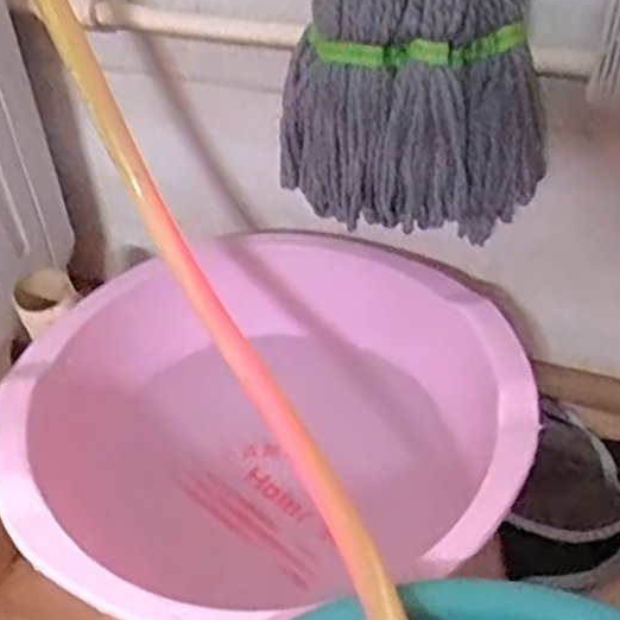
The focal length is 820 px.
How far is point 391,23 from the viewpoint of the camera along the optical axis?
51.9 cm

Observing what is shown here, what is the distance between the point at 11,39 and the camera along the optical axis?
683 mm

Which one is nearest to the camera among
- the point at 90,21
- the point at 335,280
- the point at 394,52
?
the point at 394,52

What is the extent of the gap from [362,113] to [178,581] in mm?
394

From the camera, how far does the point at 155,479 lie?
2.326ft

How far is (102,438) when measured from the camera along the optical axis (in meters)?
0.678

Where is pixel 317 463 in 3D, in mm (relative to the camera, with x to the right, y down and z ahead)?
(5, 103, 545)

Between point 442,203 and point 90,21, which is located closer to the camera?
point 442,203

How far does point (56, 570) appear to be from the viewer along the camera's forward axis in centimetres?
52.0

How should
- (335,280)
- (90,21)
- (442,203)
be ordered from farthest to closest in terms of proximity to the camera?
1. (335,280)
2. (90,21)
3. (442,203)

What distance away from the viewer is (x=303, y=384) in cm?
78.2

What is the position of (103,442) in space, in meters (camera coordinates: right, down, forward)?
(-0.172, 0.110, 0.678)

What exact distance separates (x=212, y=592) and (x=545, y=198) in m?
0.442

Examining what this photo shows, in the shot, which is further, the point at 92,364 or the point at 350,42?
the point at 92,364

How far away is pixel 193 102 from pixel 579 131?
348 mm

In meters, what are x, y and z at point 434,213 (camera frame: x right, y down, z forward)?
(0.091, -0.071, 0.600)

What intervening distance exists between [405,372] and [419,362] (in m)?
0.024

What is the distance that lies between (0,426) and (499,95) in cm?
42.4

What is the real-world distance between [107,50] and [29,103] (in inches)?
3.55

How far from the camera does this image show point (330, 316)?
0.778 meters

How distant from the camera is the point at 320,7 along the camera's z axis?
1.776 ft

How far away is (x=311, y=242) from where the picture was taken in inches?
29.60

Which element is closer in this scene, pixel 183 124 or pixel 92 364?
pixel 92 364
